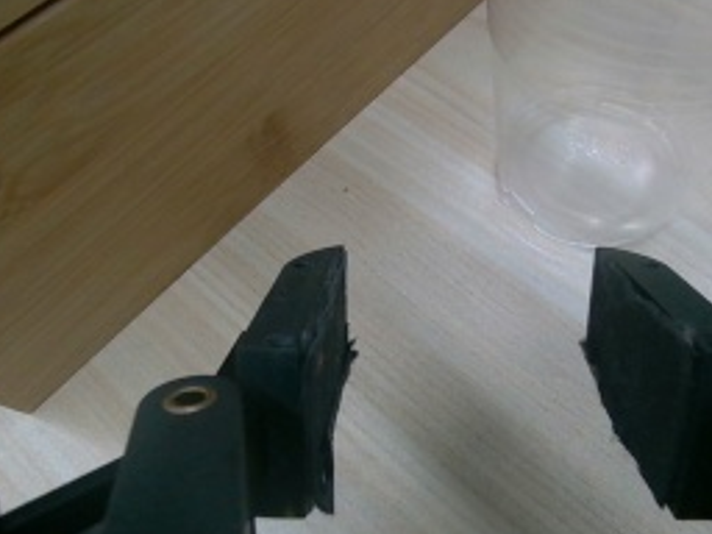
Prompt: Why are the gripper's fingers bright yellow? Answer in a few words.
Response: They aren't yellow; they're black.

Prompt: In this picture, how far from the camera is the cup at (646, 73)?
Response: Approx. 8.8 cm.

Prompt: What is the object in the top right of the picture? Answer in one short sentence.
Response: It is a clear, see-through cup.

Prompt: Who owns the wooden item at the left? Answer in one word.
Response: Unknown

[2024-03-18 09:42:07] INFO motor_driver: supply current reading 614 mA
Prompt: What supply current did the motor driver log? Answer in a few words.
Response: 614 mA

